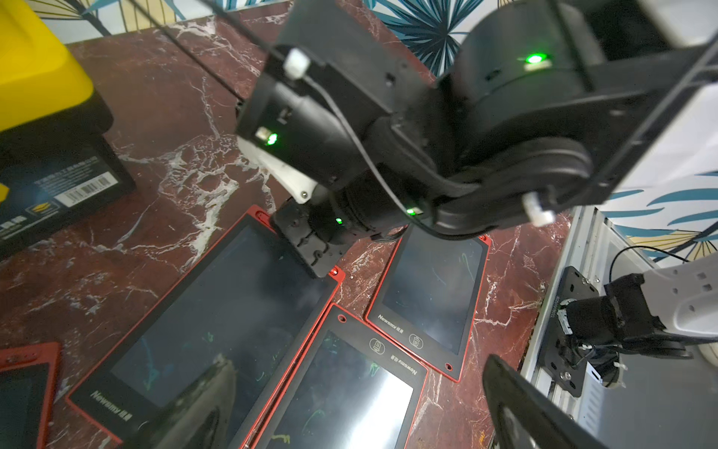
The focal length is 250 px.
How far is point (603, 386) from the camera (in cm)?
38.8
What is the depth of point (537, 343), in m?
0.38
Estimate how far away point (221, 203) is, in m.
0.31
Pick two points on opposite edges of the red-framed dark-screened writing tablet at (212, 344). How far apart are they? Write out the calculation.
Real size: about 14.6 cm
Endpoints: (163, 296), (271, 401)
Apparent size = sqrt((271 - 163)^2 + (401 - 296)^2) = 151 px
